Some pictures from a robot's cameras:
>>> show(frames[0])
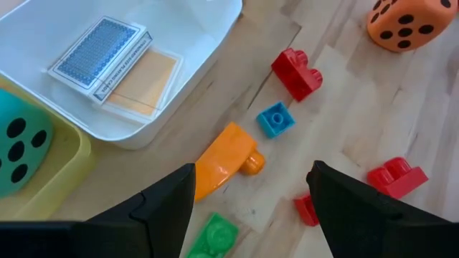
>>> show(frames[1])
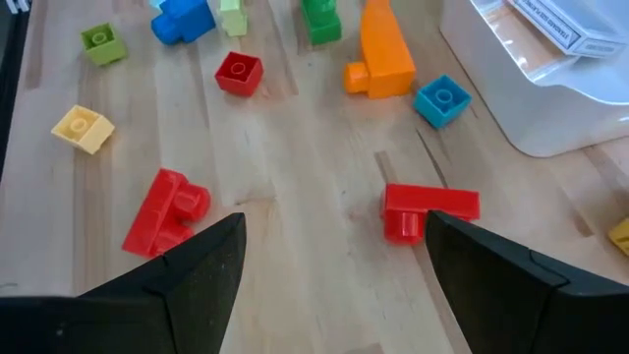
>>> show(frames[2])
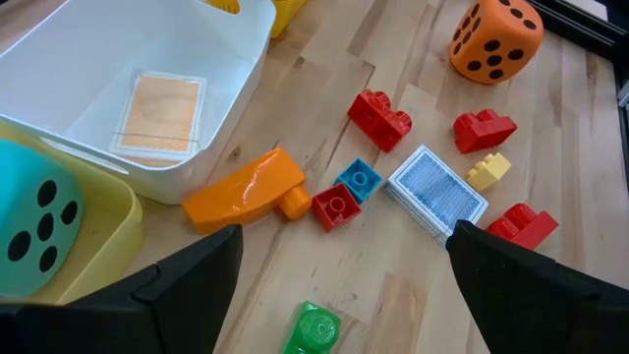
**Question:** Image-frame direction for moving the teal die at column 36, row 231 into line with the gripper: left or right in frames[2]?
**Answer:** right

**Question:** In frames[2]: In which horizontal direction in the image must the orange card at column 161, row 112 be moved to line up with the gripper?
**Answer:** right

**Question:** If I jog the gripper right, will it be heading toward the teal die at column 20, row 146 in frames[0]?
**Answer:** No.

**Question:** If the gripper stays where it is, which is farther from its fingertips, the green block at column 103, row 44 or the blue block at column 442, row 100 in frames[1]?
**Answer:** green block

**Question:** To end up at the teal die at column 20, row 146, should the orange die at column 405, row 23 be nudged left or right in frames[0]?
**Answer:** left

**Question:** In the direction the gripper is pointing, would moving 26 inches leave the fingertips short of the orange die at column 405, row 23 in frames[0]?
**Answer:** No.

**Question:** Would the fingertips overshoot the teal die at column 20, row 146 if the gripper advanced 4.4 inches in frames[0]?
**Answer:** Yes.

